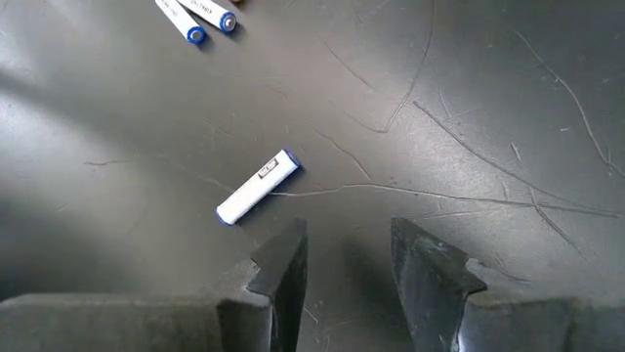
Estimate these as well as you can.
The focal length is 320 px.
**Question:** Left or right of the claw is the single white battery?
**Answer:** left

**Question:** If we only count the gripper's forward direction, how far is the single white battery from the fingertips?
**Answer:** 3.4 centimetres

